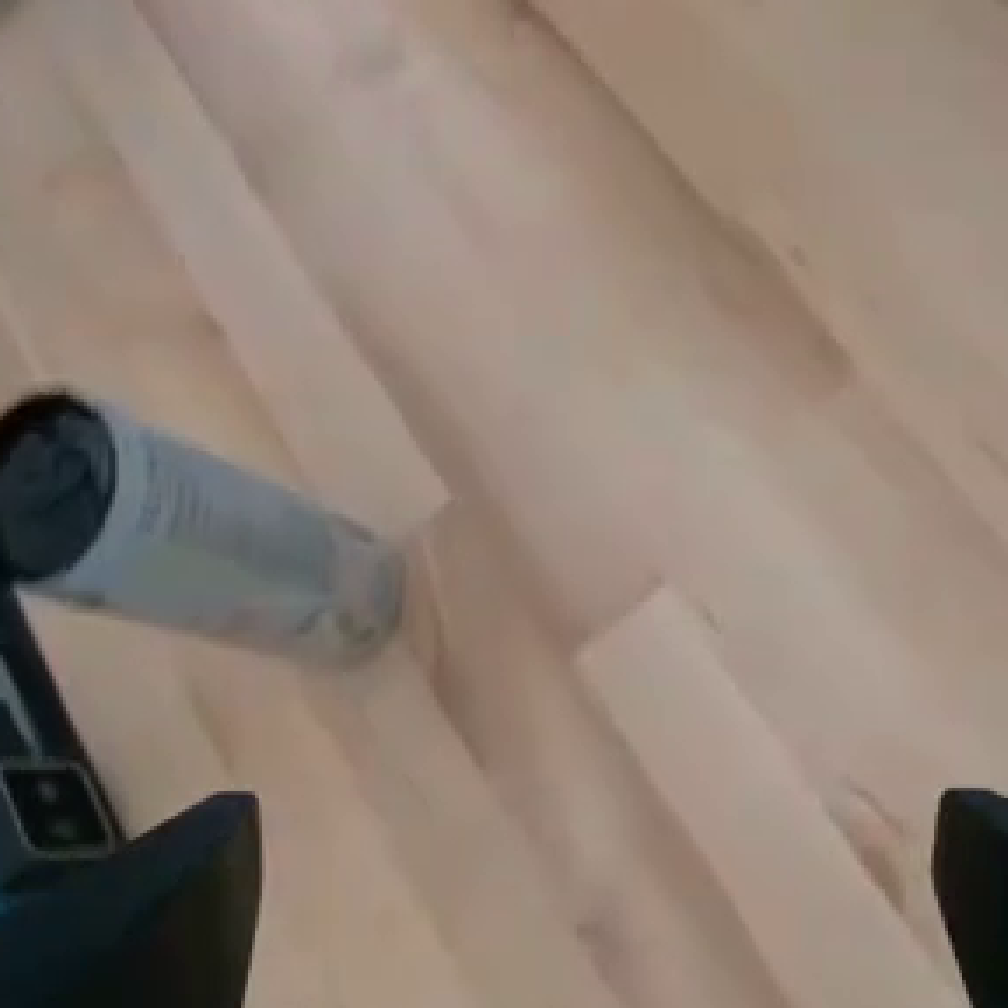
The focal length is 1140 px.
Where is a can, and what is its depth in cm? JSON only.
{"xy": [183, 530], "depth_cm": 32.0}
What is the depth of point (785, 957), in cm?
35.7
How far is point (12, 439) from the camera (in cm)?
31.4
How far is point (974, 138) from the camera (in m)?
0.375
